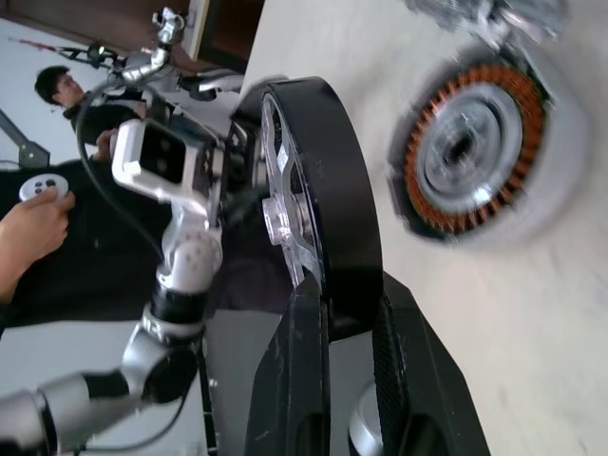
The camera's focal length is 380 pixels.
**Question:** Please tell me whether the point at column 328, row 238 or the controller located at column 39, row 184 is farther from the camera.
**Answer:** the controller located at column 39, row 184

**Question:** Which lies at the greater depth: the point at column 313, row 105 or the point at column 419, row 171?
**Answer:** the point at column 419, row 171

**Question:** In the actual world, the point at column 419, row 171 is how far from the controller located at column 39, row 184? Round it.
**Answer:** 0.82 m

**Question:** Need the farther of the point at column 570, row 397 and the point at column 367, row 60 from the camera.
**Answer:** the point at column 367, row 60

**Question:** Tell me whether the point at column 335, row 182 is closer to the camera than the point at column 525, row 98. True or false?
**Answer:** true

